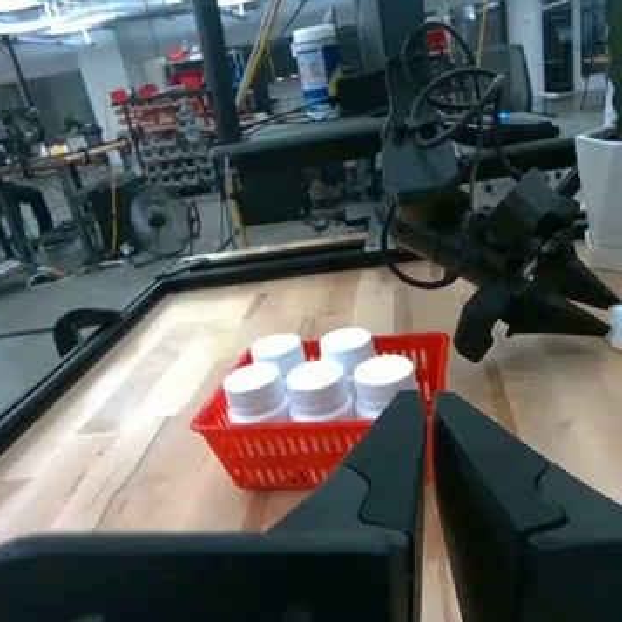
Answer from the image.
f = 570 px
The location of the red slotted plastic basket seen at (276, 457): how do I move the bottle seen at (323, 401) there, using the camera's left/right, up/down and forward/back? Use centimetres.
Left by 2.9 cm; down by 3.5 cm; forward by 1.1 cm.
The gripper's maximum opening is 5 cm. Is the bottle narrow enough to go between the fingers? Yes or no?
Yes.
